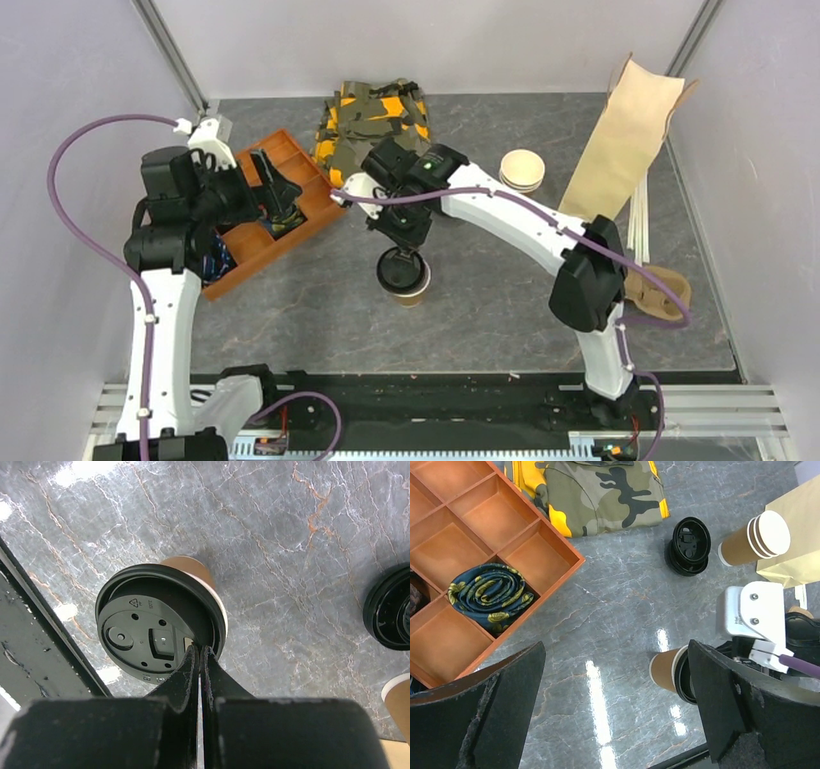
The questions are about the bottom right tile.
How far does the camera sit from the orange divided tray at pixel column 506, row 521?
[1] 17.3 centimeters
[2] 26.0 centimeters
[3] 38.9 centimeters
[3]
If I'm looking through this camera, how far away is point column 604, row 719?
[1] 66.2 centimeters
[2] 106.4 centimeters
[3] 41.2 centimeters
[3]
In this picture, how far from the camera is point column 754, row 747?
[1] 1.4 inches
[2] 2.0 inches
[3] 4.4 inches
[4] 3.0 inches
[4]
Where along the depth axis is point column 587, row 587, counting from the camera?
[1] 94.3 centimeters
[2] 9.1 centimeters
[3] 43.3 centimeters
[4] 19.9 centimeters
[3]
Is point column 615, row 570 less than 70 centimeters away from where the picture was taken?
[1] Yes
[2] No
[1]
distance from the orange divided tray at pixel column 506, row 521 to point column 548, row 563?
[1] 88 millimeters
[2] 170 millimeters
[1]
